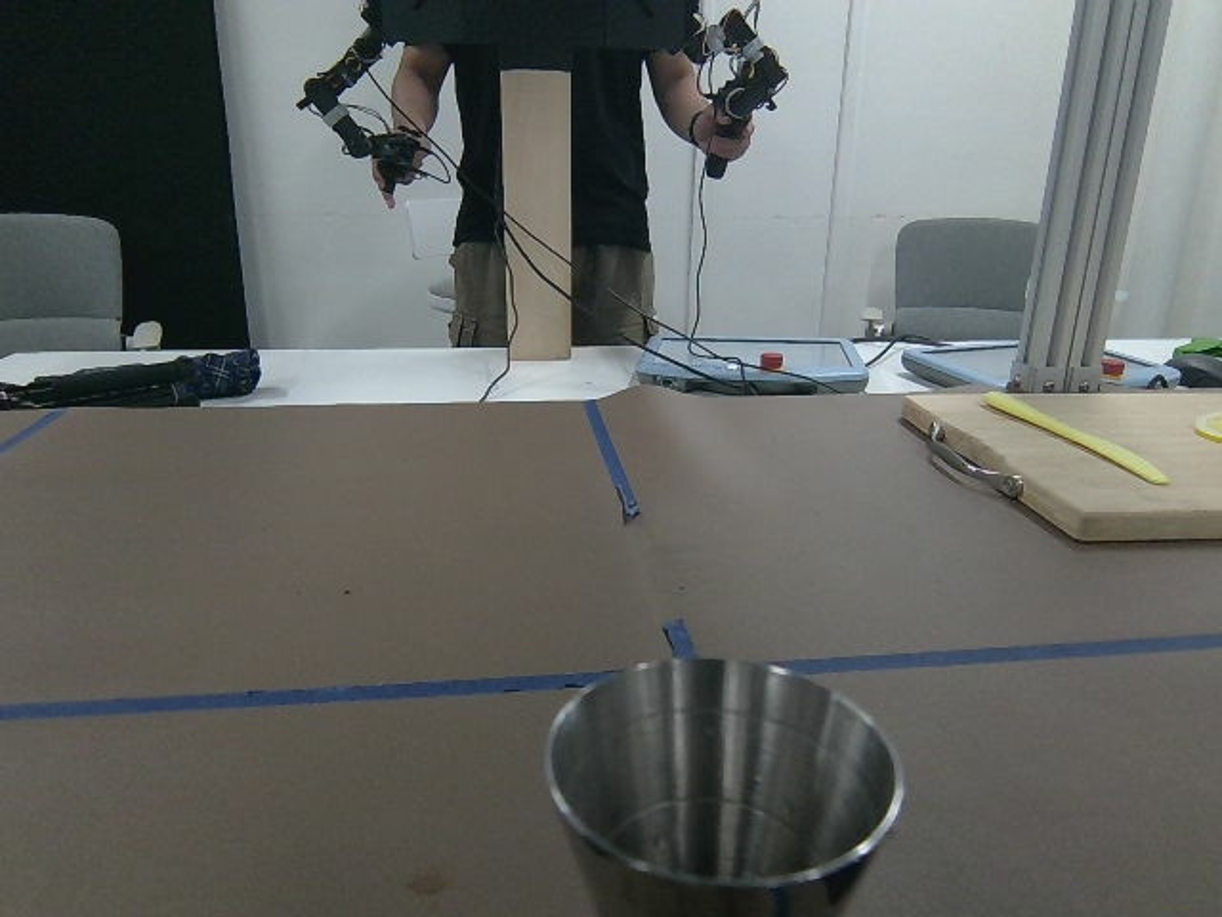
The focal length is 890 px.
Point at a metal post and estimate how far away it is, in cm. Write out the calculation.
Pixel: (1096, 191)
Edge pixels: (1045, 187), (1134, 203)
Apparent size = √((1134 − 1045)² + (203 − 187)²) = 90 px
Real size ≈ 7.1 cm
Distance = focal length × real size / apparent size = 890 × 7.1 / 90 = 70.2 cm
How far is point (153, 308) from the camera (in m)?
2.25
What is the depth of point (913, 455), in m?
0.61
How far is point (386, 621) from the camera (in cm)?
38.5
